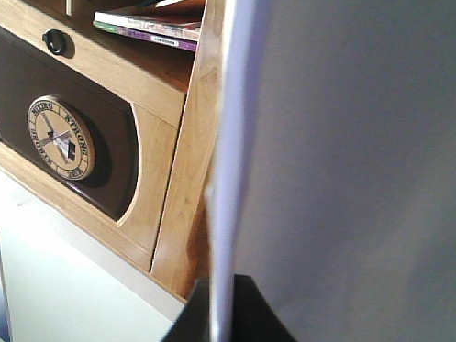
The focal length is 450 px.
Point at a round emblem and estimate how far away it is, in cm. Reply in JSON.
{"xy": [60, 135], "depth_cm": 80.8}
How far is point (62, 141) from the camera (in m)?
0.813
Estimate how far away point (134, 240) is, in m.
0.854
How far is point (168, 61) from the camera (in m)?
0.661
